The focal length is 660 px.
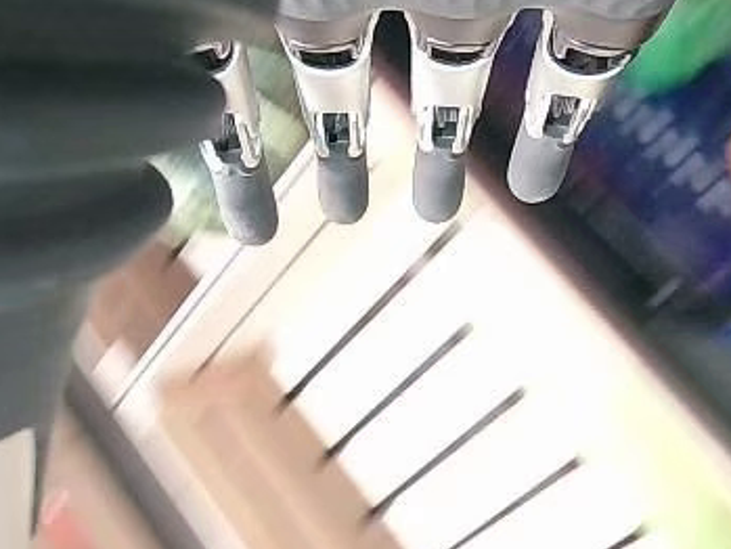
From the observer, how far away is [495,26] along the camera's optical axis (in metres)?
0.132

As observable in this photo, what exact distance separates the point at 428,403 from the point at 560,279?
0.237m

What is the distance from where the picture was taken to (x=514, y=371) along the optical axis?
1.968ft

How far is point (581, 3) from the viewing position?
3.87 inches

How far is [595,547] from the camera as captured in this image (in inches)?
22.01

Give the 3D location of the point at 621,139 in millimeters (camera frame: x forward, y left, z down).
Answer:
(562, -210, -108)

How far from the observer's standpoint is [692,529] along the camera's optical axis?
449mm

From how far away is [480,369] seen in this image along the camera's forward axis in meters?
0.618

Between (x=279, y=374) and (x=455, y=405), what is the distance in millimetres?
205

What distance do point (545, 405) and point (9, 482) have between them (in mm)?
566

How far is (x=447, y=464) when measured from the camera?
633 mm

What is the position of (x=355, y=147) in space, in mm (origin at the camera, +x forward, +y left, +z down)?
(176, 2, -31)

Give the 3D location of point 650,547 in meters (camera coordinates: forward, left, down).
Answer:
(0.534, -0.243, 0.232)

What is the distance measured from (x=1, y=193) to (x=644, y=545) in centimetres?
60.3

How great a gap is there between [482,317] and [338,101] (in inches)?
18.80

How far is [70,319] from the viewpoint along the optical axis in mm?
62

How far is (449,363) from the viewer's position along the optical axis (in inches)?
24.97

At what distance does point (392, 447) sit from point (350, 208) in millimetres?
512
